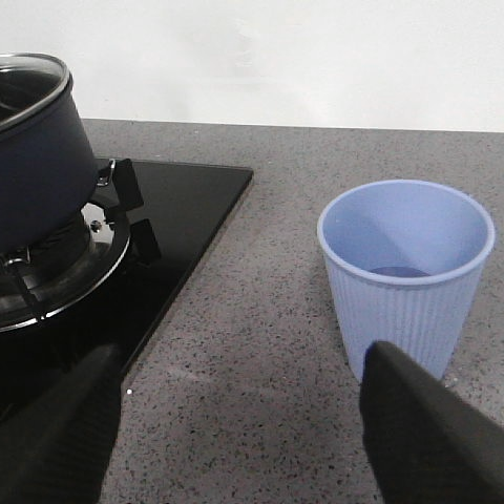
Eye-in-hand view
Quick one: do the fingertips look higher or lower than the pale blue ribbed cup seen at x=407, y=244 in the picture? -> lower
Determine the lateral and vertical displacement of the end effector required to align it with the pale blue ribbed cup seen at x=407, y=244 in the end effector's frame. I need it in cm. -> right 9.6, down 3.6
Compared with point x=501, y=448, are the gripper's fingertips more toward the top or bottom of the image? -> top
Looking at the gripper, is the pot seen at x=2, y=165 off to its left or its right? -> left
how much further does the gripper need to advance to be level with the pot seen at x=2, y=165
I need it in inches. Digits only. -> 8.6
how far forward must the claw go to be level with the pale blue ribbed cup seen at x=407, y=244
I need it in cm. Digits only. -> 18.1
